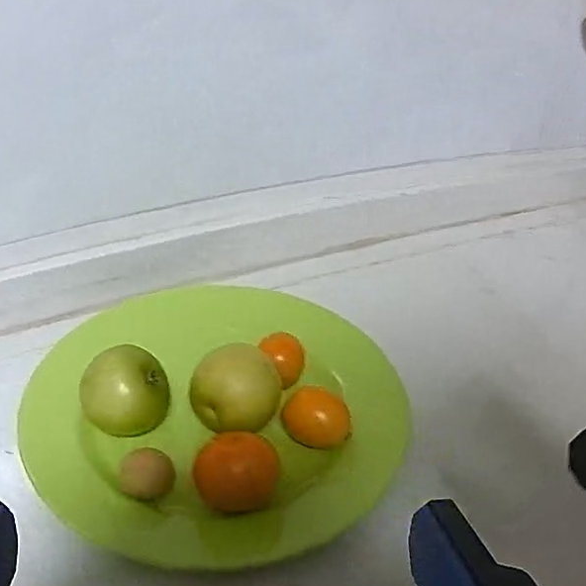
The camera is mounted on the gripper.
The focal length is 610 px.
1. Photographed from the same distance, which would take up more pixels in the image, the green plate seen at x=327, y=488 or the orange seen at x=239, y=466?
the green plate
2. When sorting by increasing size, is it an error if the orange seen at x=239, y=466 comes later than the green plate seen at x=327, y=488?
yes
